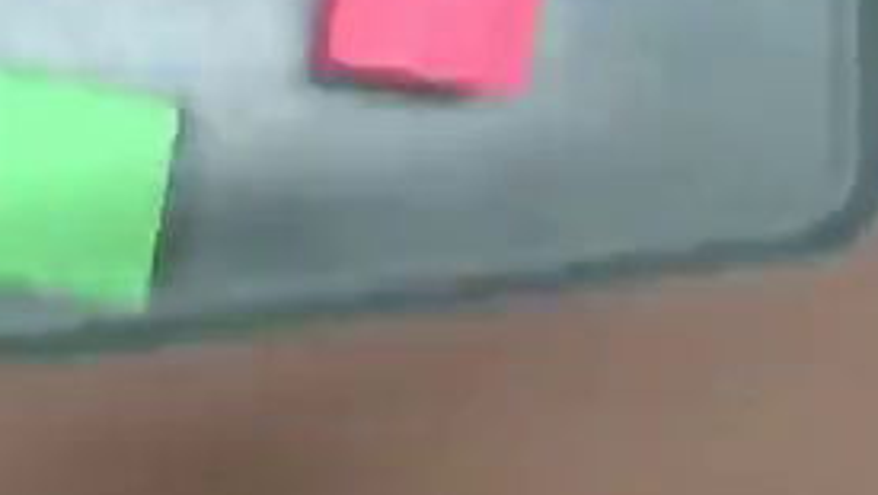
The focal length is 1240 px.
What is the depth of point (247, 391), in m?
0.441
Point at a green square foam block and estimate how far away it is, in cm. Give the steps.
Pixel: (59, 196)
Endpoints: (40, 288), (76, 80)
Span in pixels = √((76 − 40)² + (288 − 80)²) = 211 px
True span ≈ 6.1 cm
Distance from the camera = focal length × true span / span in pixels = 1240 × 6.1 / 211 = 35.8 cm
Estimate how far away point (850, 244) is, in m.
0.452
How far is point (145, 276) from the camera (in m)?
0.365
